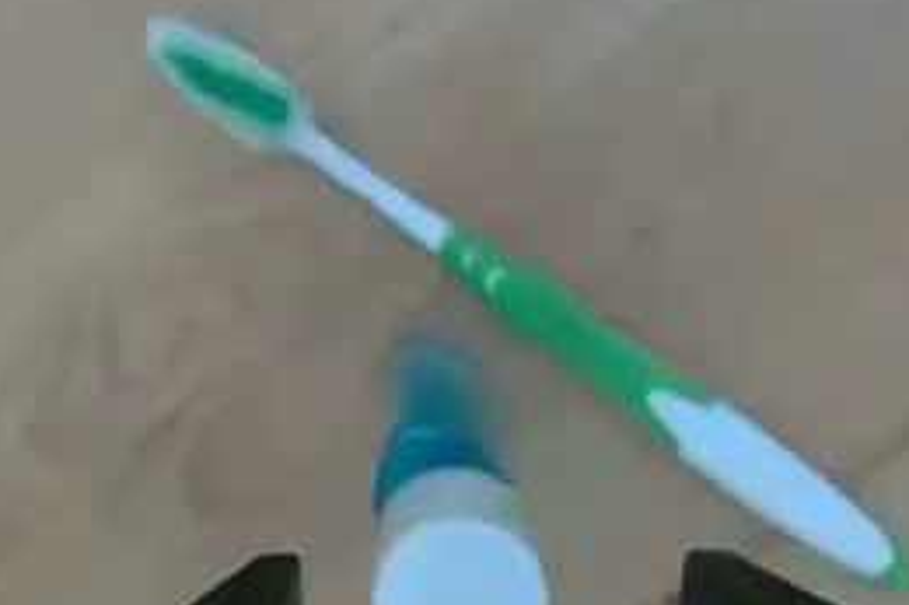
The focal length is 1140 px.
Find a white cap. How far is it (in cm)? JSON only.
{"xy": [459, 592], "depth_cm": 14.2}
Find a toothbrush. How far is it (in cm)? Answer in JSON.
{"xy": [225, 82], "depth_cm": 19.6}
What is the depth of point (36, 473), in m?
0.229
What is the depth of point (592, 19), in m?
0.205
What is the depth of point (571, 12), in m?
0.205
